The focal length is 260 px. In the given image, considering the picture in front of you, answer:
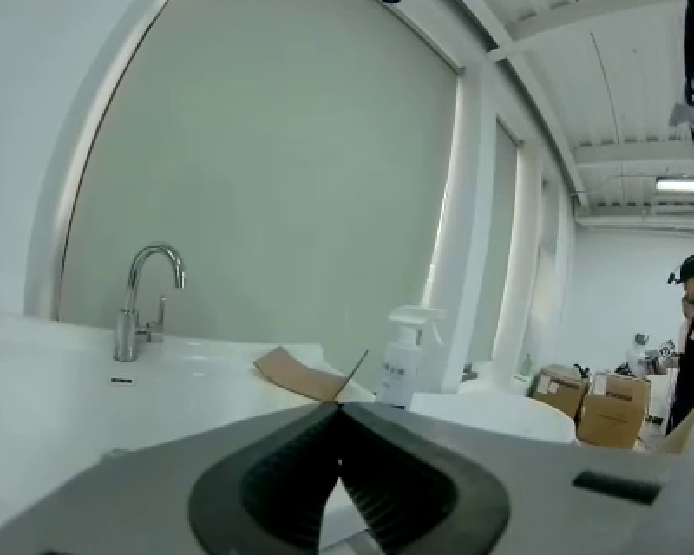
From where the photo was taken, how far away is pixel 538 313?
2413mm

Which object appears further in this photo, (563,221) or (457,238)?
(563,221)

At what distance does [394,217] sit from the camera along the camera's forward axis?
1.185 meters

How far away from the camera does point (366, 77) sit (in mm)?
1010

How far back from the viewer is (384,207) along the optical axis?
3.742ft

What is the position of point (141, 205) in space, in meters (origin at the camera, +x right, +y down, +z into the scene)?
(-0.566, -0.201, 0.587)

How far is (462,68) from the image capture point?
57.74 inches

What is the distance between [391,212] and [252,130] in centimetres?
68.4

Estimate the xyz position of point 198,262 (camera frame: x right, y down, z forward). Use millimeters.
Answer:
(-439, -44, 701)

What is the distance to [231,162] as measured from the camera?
726 millimetres

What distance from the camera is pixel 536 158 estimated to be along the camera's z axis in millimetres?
2034

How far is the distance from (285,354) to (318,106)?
2.937 feet

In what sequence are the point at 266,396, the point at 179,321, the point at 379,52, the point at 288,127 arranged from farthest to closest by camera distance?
the point at 379,52 > the point at 288,127 > the point at 179,321 > the point at 266,396

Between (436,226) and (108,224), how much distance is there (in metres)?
1.433

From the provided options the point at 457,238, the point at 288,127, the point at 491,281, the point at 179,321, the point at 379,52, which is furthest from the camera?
the point at 491,281

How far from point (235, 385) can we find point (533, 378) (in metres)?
3.001

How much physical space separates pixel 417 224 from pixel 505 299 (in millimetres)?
1426

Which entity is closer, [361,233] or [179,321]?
[179,321]

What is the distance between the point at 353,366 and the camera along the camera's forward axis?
1127 mm

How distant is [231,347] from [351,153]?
849 mm

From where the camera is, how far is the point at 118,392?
361mm

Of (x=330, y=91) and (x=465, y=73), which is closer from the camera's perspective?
(x=330, y=91)

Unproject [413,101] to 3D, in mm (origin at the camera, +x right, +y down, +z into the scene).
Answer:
(361, -938, 1209)
